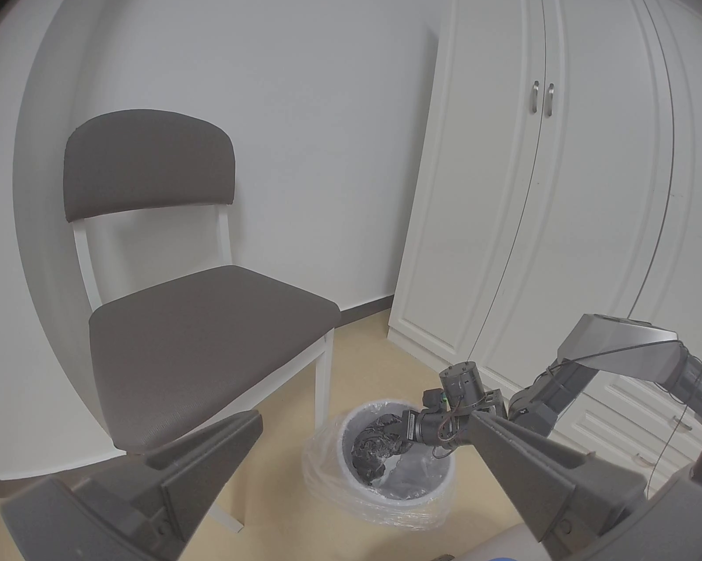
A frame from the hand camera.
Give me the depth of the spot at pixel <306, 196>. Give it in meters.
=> I'd say 0.784 meters.
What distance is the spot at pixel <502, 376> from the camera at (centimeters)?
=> About 66.1 centimeters from the camera.
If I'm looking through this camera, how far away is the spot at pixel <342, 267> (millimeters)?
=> It's about 1030 millimeters away.
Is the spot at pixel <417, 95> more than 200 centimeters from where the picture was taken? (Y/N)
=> N.
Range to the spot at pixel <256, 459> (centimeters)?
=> That's 47.2 centimeters.
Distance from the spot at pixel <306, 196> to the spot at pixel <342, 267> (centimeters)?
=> It comes to 36.2 centimeters.
